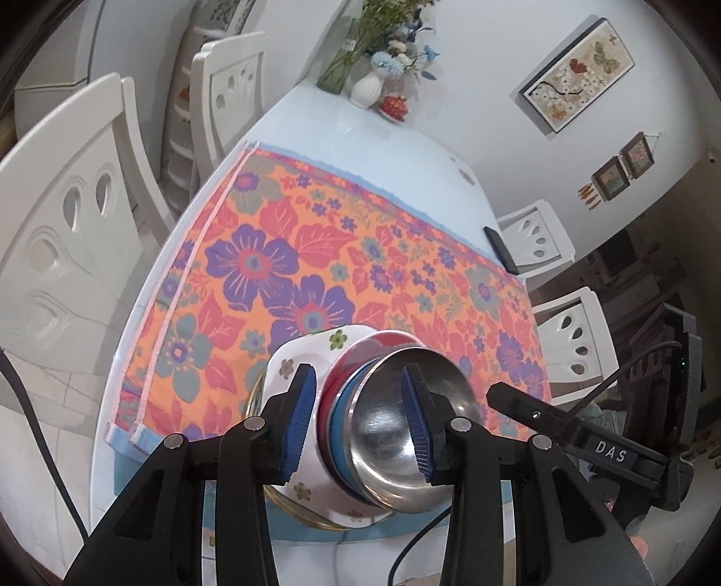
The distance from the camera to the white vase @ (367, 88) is 71.4 cm.
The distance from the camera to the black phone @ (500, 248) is 71.3 cm.
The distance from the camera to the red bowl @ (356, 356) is 19.5 cm.
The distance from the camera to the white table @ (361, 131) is 66.0 cm.
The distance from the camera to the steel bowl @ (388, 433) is 16.4 cm.
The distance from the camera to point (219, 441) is 7.2 cm.
